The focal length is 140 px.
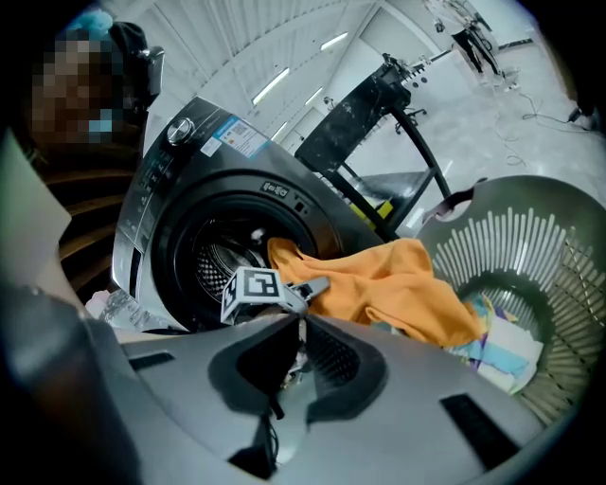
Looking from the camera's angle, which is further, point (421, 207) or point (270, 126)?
point (270, 126)

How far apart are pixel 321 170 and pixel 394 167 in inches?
66.15

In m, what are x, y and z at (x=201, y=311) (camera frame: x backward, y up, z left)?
(-0.325, -0.188, 0.294)

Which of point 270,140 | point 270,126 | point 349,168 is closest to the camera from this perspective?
point 270,140

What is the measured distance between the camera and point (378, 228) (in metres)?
0.625

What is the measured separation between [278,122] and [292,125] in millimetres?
490

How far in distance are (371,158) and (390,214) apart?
2.265 meters

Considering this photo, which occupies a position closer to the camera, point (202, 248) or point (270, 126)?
point (202, 248)

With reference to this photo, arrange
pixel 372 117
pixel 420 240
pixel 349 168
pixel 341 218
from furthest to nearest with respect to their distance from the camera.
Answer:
1. pixel 349 168
2. pixel 372 117
3. pixel 341 218
4. pixel 420 240

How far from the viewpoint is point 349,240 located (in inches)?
14.55

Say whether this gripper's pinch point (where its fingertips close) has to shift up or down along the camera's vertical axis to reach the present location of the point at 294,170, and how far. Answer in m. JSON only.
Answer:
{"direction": "up", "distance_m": 0.216}

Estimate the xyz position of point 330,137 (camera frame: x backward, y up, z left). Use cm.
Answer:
(-41.0, 35.6, -8.2)

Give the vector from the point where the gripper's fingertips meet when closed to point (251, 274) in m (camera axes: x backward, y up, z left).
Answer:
(-0.098, 0.008, 0.076)

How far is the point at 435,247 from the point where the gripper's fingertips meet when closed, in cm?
26.9

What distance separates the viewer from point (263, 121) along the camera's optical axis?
349.1 centimetres

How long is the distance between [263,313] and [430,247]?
30.1cm

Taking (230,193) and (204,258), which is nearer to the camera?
(230,193)

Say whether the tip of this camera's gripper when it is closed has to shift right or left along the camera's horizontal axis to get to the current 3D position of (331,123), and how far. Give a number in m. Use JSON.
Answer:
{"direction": "right", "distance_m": 0.092}

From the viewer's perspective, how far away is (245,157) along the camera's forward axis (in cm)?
25.3

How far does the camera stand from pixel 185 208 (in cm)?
25.1

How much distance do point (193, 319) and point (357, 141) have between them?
764 millimetres

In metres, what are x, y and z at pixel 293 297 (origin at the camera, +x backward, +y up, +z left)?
(-0.207, -0.081, 0.020)

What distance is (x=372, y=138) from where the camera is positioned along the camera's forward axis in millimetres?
2814

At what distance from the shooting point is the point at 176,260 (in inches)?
10.71

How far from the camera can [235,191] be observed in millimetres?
276

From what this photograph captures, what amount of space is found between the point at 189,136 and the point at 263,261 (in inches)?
26.08

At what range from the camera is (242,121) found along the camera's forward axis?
0.792 feet
